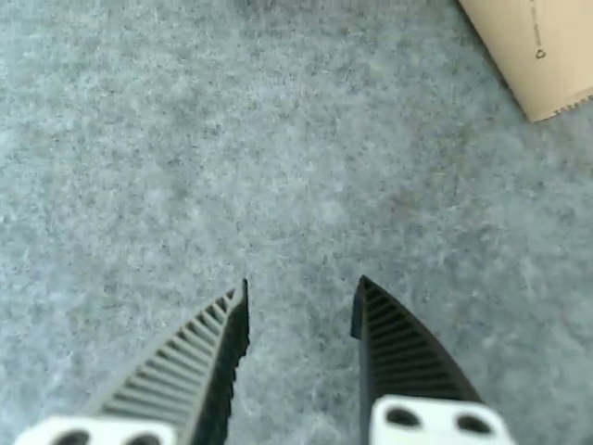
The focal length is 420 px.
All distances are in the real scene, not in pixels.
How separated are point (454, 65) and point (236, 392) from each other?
167mm

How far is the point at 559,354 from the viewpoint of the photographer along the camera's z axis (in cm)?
16.5

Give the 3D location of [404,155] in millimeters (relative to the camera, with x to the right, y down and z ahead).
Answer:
(47, -30, 179)

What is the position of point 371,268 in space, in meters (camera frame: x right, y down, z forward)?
(0.031, 0.018, 0.170)

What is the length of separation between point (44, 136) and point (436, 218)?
0.560ft

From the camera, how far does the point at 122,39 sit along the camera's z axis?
0.190m

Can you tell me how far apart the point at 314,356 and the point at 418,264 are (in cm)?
5.6

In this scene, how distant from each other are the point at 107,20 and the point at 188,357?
0.557 feet

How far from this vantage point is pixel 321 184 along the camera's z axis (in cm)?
17.7

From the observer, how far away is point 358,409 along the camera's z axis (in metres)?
0.160

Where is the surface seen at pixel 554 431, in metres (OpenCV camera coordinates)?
(0.099, 0.079, 0.159)

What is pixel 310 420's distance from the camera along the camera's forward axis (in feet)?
0.521

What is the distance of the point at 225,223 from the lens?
17.3 centimetres

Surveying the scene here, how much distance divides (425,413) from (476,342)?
0.342ft

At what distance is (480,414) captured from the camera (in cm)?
7.4

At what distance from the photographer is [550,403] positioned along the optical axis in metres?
0.161

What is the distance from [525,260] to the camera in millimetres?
171

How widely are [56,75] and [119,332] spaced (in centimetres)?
11.7
